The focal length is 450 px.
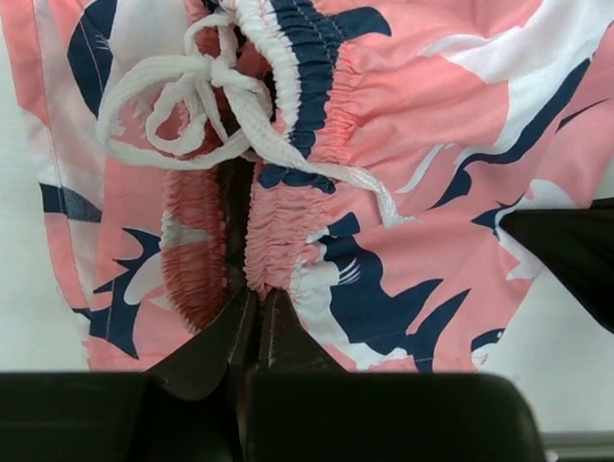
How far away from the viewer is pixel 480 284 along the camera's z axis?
0.274m

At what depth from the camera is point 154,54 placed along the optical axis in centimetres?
18.5

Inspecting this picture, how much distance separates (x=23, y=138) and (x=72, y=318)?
0.373 feet

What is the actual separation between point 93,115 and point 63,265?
0.270 feet

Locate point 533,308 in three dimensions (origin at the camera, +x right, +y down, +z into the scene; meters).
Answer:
(0.175, 0.060, 0.353)

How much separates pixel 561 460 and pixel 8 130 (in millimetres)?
596

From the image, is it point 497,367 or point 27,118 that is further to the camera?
point 497,367

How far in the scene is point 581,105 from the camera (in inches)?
8.89

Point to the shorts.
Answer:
(459, 120)

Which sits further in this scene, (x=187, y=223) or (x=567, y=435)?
(x=567, y=435)

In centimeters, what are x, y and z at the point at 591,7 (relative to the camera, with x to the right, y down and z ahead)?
(11.4, -9.0, 18.9)

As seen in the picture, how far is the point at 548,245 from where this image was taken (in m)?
0.253

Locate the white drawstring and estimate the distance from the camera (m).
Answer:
(198, 97), 0.131 m

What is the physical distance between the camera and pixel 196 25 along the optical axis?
12.2 cm

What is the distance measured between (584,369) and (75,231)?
1.447 ft

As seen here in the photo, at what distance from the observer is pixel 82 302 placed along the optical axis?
0.223 metres

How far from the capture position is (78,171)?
7.81 inches

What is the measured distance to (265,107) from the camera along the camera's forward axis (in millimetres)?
122

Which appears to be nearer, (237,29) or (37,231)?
(237,29)
